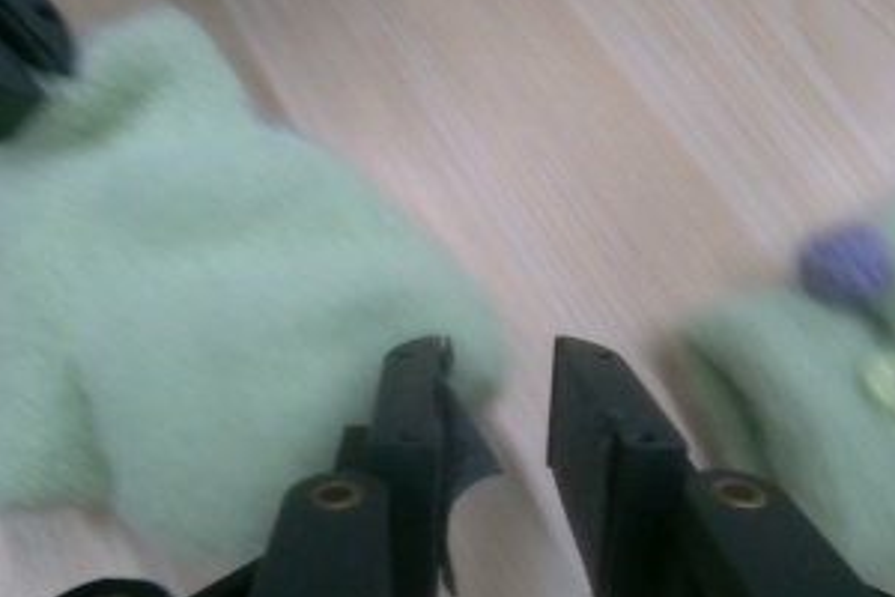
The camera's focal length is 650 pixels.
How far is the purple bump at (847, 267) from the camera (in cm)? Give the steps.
Physical size ≈ 1.5 cm
Endpoints: (847, 228), (847, 305)
Size in the image = 305 − 228 = 77 px
Depth = focal length × physical size ÷ size in the image = 650 × 1.5 ÷ 77 = 12.7 cm
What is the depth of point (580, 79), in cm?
16.2
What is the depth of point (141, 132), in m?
0.11
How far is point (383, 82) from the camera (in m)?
0.16
